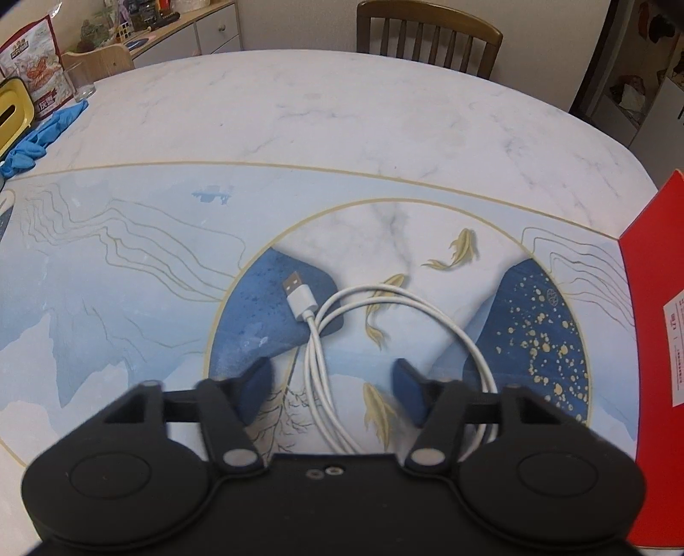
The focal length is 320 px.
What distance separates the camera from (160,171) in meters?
0.24

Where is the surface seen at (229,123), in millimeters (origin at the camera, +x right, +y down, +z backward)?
(-112, -172, -280)

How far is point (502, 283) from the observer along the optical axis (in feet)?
0.65

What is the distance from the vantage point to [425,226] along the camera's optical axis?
218mm

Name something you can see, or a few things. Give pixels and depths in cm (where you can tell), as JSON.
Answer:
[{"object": "large oval marble-topped table", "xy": [342, 119], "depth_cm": 28.2}, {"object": "wooden spindle-back dining chair", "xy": [432, 13]}]

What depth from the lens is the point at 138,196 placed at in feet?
0.76

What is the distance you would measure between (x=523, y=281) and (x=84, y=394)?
308 millimetres

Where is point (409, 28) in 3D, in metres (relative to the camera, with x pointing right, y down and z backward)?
(0.224, -0.833, -0.731)

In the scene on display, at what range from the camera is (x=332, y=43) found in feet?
2.81

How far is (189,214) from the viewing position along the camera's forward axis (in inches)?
8.63

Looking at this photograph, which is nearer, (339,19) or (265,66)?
(265,66)

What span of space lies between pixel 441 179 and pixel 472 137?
0.304 feet

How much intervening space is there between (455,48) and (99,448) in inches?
45.66

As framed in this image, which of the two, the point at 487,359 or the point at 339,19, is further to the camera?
the point at 339,19

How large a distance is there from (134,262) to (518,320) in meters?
0.27

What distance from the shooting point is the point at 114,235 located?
0.688ft

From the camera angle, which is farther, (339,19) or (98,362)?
(339,19)

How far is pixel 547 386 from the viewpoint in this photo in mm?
162
